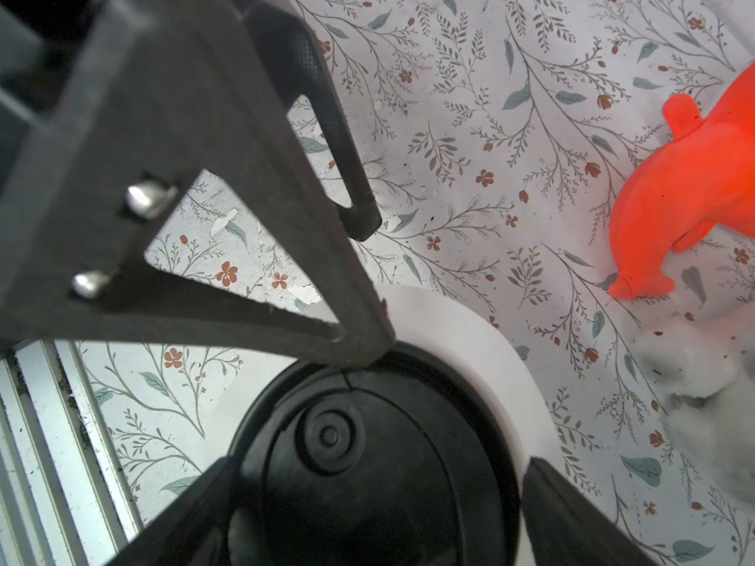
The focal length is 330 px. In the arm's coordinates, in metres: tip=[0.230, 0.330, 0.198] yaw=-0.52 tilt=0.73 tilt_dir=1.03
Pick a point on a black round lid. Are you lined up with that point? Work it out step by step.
Black round lid: pixel (377, 501)
Where the gripper would land, going straight down: (384, 480)
Gap right in the picture ≈ -0.002 m
Gap up in the picture ≈ -0.003 m
Picture right, in the arm's axes = (cos(yaw), sin(yaw)) = (cos(-0.52), sin(-0.52)) = (0.868, -0.497)
Picture up, in the arm's axes = (-sin(yaw), cos(yaw)) = (0.497, 0.868)
Move = gap right * picture right + gap up * picture up = -0.002 * (0.868, -0.497) + (-0.003) * (0.497, 0.868) = (-0.003, -0.002) m
Target = tip + move = (0.230, 0.330) + (-0.003, -0.002) = (0.227, 0.328) m
Length of the move = sqrt((-0.003)^2 + (-0.002)^2) = 0.004 m
Lined up (within 0.02 m)? 0.004 < 0.02, so yes
